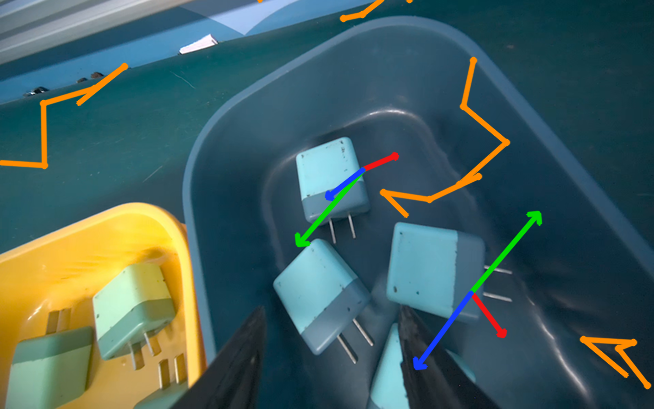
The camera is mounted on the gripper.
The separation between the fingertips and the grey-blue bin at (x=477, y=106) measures 118 mm.
